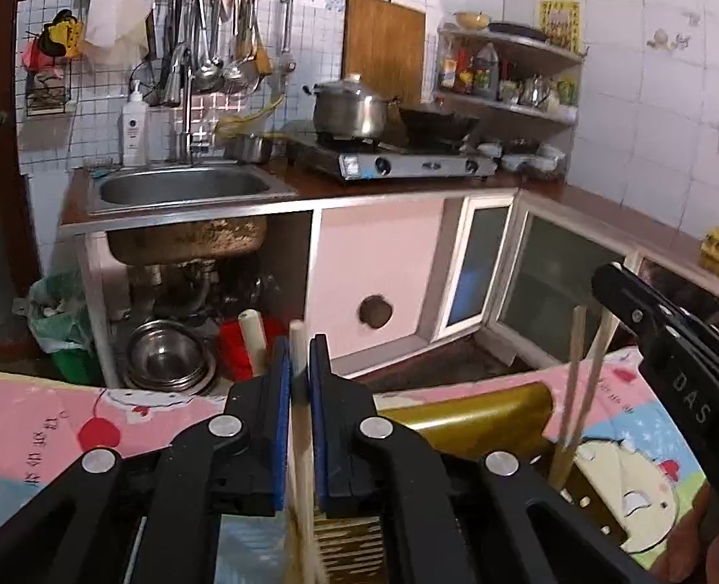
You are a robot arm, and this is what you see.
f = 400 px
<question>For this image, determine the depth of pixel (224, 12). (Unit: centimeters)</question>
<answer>105.4 centimeters, roughly.</answer>
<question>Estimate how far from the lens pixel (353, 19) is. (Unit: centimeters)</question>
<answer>Approximately 134.2 centimeters.</answer>
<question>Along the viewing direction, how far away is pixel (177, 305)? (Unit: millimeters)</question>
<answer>That's 1229 millimeters.</answer>
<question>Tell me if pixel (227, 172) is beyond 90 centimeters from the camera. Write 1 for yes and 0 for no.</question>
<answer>1</answer>
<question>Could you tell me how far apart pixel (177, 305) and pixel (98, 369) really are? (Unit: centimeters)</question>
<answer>That's roughly 35.0 centimeters.</answer>
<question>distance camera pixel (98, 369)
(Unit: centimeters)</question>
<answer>The camera is 97.1 centimeters from pixel (98, 369).</answer>
